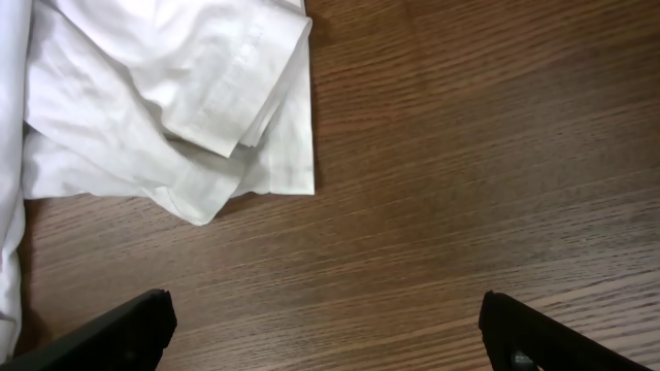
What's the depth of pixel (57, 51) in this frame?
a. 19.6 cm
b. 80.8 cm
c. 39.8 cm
a
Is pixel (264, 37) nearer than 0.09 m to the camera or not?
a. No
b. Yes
a
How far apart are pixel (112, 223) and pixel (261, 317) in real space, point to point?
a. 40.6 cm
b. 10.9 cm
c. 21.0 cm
b
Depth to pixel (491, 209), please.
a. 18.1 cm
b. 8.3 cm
a
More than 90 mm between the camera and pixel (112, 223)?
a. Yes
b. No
a
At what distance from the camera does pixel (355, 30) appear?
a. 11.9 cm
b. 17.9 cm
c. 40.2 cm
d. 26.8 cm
b
